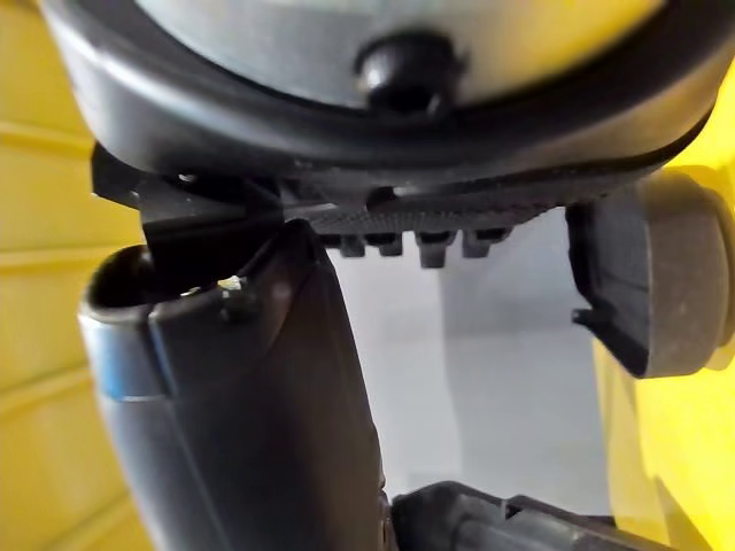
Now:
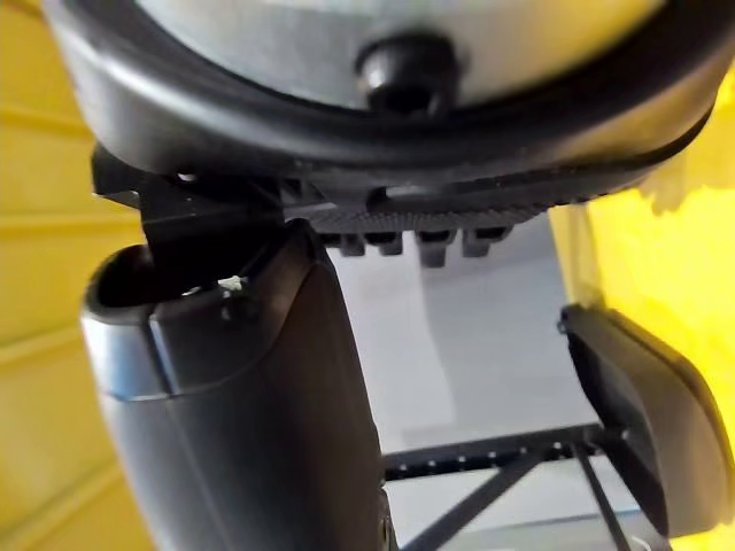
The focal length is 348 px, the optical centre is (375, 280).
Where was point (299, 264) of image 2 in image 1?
on the gripper
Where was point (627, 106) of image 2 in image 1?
on the gripper
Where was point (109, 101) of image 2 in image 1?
on the gripper
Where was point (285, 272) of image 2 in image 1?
on the gripper
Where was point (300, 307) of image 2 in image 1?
on the gripper
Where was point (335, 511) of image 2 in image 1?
on the gripper
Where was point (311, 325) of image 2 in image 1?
on the gripper
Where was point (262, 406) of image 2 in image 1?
on the gripper
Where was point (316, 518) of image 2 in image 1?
on the gripper
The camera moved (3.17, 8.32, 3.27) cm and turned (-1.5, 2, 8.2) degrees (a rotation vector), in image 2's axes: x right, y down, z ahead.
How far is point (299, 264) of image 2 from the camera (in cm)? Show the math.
Match in image 1: it moves with the camera, so can't triangulate
Depth ≈ 6.6 cm
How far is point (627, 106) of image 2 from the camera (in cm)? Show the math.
Match in image 1: it moves with the camera, so can't triangulate
Depth ≈ 5.3 cm
